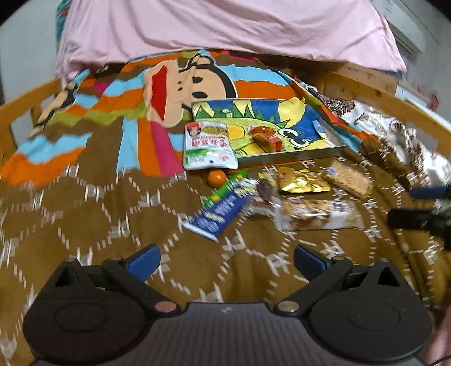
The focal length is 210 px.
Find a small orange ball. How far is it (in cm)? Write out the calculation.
Position in the image: (216, 178)
Endpoints: (206, 179), (227, 179)
Size in pixels = 227 - 206 = 21 px
Physical size ~ 3.7 cm
Depth = focal length * physical size / size in pixels = 210 * 3.7 / 21 = 37.0 cm
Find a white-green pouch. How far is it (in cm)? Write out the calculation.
Position in the image: (208, 145)
Endpoints: (184, 146), (230, 144)
Size in pixels = sqrt((230 - 184)**2 + (146 - 144)**2) = 46 px
Physical size ~ 8.8 cm
Depth = focal length * physical size / size in pixels = 210 * 8.8 / 46 = 40.2 cm
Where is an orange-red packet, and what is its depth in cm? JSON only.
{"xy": [266, 137], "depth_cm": 42.7}
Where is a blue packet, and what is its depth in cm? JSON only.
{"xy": [220, 215], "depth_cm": 27.8}
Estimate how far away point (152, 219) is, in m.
0.25
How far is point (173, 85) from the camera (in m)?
0.54
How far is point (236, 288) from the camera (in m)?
0.20
